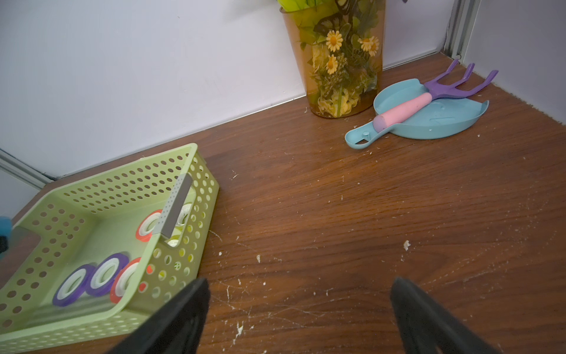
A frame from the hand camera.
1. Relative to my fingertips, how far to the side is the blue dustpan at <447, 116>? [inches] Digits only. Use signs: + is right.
8.9
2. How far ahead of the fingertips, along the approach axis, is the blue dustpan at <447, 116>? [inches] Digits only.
9.7
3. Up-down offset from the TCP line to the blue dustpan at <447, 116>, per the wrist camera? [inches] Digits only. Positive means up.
1.3
